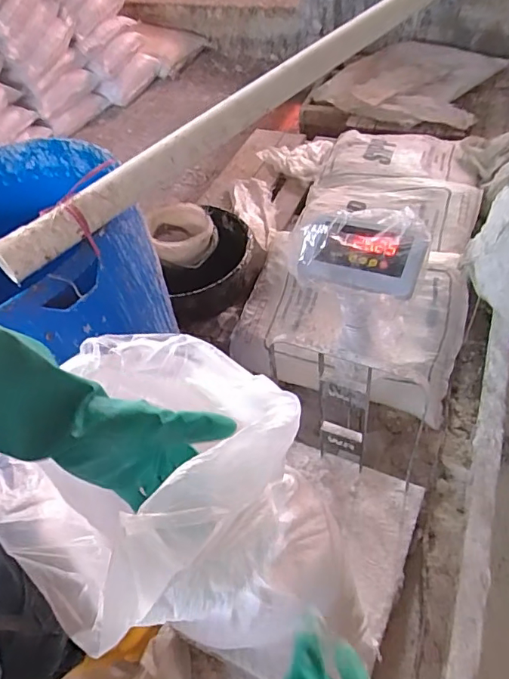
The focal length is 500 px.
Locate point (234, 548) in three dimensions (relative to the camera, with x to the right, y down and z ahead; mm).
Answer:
(-18, 187, 442)

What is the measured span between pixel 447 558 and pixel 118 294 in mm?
944

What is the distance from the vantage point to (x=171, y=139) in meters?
0.83

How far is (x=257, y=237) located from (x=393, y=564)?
1043mm

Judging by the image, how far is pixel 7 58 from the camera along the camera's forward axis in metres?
2.28

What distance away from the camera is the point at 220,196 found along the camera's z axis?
2.00m

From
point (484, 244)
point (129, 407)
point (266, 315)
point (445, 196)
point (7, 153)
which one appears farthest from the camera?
point (445, 196)

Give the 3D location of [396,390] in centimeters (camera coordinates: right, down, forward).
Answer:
(36.2, 13.0, 125.8)

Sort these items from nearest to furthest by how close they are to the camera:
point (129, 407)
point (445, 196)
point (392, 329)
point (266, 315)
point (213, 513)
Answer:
point (213, 513), point (129, 407), point (392, 329), point (266, 315), point (445, 196)

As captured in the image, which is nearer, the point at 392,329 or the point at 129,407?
the point at 129,407

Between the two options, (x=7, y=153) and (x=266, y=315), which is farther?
(x=266, y=315)

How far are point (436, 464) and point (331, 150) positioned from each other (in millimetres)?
1342

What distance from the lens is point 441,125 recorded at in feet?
7.27

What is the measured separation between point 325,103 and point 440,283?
144.7 centimetres

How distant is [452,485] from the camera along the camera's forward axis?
1.27 m

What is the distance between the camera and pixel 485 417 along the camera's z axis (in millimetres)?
1151

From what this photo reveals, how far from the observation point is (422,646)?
1.06 metres

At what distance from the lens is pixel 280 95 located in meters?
0.93

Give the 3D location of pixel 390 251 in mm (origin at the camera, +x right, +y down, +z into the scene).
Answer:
(220, -142, 800)

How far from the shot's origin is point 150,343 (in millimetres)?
617

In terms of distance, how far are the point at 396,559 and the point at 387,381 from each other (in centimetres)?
41.4

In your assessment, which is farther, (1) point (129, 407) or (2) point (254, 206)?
(2) point (254, 206)

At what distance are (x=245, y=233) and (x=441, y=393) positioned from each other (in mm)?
746
